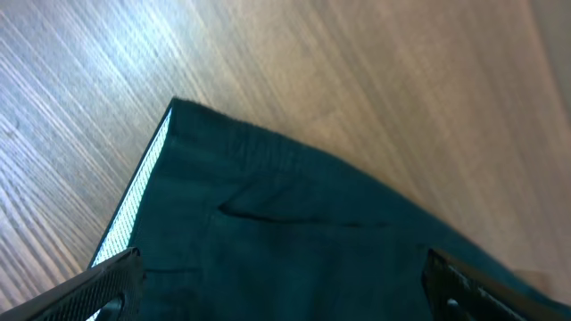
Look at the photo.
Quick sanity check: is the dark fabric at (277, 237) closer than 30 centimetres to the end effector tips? Yes
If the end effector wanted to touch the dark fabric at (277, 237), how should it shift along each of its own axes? Left 0.7 centimetres, down 9.0 centimetres, forward 11.7 centimetres
